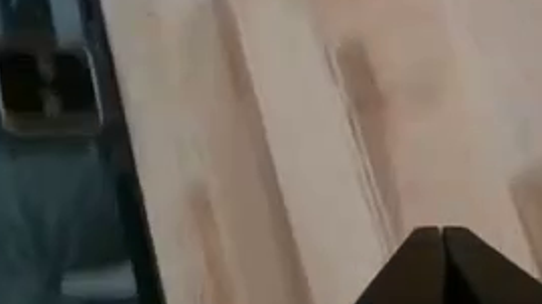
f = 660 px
Q1. Pixel column 268, row 214 vs pixel column 182, row 41: is the first one farther from the camera?
Options: No | Yes
A1. No

Q2. Pixel column 214, row 198 from pixel column 204, row 37, distance?
Options: 47 mm | 67 mm
A2. 67 mm

Q3. How far from pixel column 434, row 13 is pixel column 182, row 41?
Options: 73 mm | 133 mm | 40 mm
A3. 133 mm

Q4. Guess how far pixel column 434, row 13 is from the lens.
Options: 186 mm | 289 mm
A4. 186 mm

Q5. Which is nearer to us in this shot, pixel column 204, row 37 or pixel column 321, row 9?
Options: pixel column 321, row 9 | pixel column 204, row 37
A5. pixel column 321, row 9

Q6. How far does pixel column 214, row 198 lie from the point of view of this shot?
Options: 152 mm | 273 mm
A6. 273 mm

